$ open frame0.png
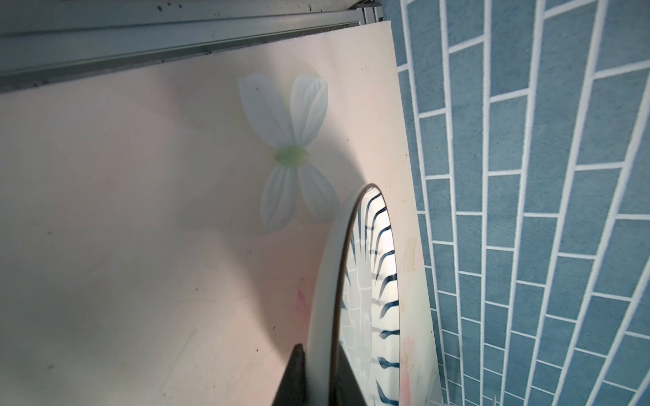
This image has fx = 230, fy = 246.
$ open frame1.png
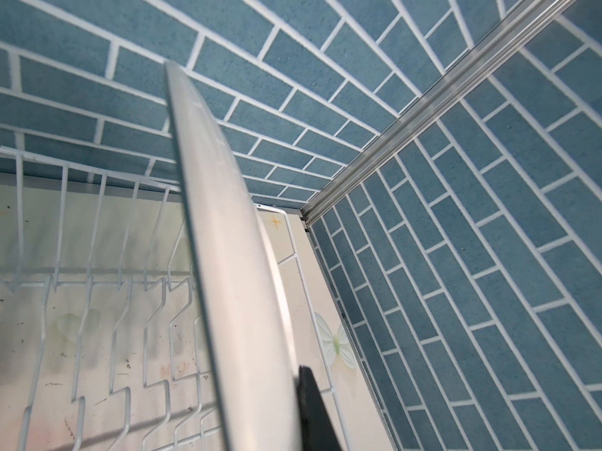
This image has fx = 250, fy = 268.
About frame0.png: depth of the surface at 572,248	0.311 m
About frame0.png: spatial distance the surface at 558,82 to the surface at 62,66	0.387 m
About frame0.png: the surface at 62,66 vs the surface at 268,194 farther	the surface at 268,194
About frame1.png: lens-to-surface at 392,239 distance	0.504 m
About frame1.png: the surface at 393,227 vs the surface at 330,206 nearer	the surface at 393,227
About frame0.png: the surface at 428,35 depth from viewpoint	0.275 m
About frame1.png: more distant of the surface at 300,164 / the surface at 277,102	the surface at 300,164
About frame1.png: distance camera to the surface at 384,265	0.512 m
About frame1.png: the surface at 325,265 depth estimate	0.611 m
